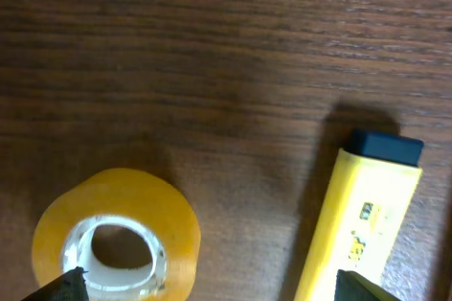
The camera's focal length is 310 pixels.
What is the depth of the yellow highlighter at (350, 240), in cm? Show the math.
Real span: about 2.5 cm
Edge pixels: (315, 230), (389, 252)
Apparent span = sqrt((389 - 315)^2 + (252 - 230)^2) = 77 px
Distance from the camera = focal length * real span / apparent span = 310 * 2.5 / 77 = 10.1 cm
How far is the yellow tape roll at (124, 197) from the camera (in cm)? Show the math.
Real span: about 5.4 cm
Edge pixels: (58, 199), (186, 296)
Apparent span = sqrt((186 - 58)^2 + (296 - 199)^2) = 161 px
Distance from the camera = focal length * real span / apparent span = 310 * 5.4 / 161 = 10.4 cm
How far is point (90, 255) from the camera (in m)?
0.115
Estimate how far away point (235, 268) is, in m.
0.123
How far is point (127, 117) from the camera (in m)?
0.109
